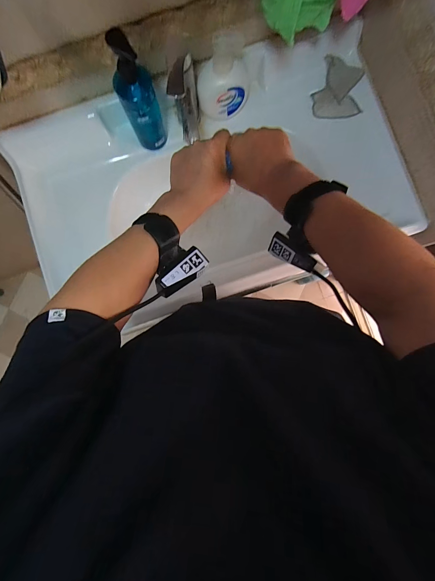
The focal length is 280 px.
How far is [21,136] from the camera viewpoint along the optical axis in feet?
1.914

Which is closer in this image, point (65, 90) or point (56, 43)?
point (56, 43)

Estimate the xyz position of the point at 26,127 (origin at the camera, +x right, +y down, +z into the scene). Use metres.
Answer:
(-0.400, -0.342, 0.581)

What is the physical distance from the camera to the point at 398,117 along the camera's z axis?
0.573 meters

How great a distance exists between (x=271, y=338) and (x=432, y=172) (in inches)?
19.28

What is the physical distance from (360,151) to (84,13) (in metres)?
0.570

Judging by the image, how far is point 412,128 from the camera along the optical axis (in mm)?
548

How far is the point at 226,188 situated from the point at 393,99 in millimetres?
457

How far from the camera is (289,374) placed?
1.149ft

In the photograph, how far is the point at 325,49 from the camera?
23.29 inches

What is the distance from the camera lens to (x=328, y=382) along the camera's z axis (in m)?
0.321

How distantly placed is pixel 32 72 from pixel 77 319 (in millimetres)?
509

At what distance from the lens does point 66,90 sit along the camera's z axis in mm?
550

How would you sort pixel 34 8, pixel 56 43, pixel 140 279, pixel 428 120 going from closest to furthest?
pixel 140 279
pixel 34 8
pixel 56 43
pixel 428 120

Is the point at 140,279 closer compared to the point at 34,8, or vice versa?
the point at 140,279

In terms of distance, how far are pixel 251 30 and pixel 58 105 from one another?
1.361ft

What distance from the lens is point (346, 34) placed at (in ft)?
1.920

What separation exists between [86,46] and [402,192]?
0.661 m

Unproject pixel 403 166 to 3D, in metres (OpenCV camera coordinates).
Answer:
(0.392, -0.262, 0.584)

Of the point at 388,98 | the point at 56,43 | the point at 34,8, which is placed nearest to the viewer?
the point at 34,8

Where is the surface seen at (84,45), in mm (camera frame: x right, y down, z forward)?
(-224, -414, 468)

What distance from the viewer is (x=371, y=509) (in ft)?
0.851

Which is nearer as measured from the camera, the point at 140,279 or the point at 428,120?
the point at 140,279
